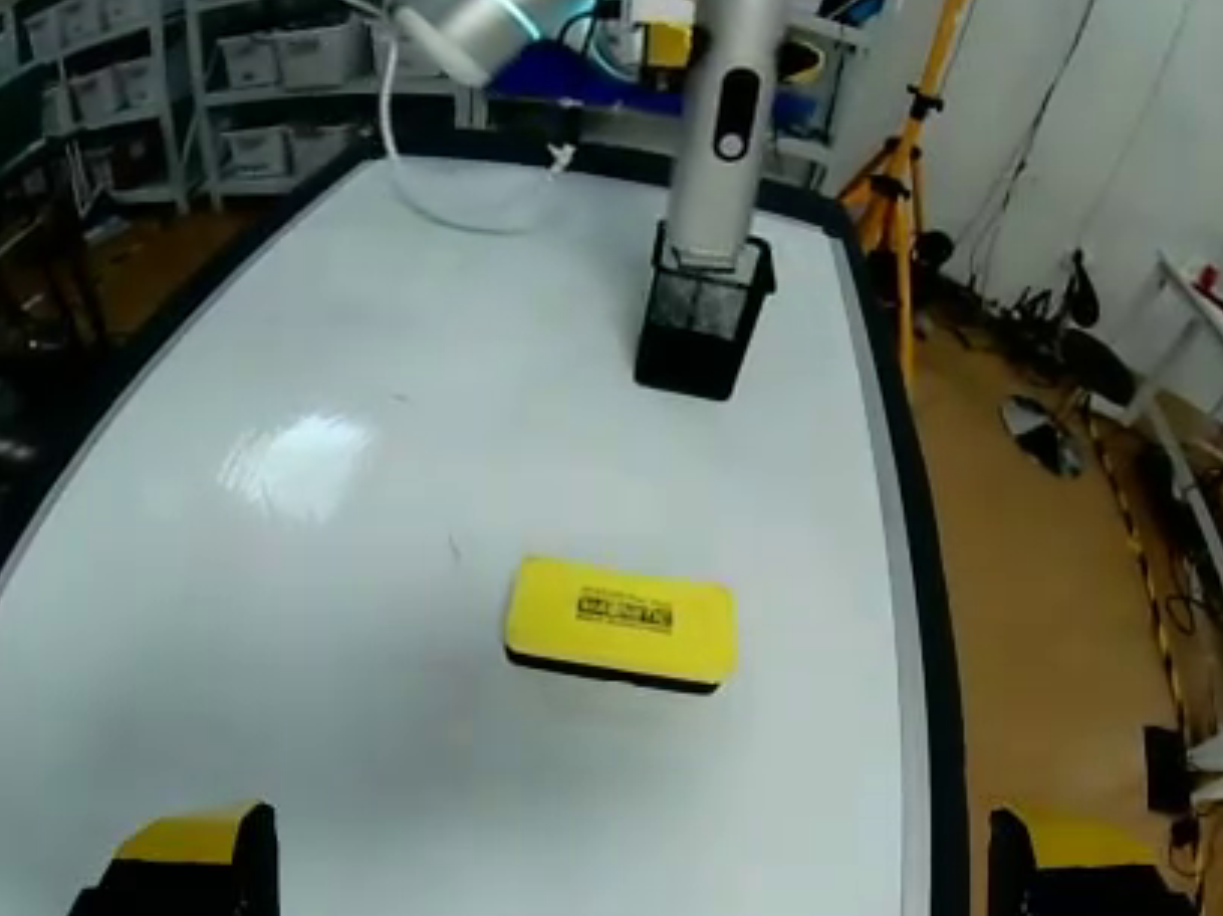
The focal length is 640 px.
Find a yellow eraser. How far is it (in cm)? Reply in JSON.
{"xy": [588, 619], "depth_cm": 29.8}
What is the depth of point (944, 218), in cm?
211.0
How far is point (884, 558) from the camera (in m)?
0.379
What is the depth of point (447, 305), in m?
0.467
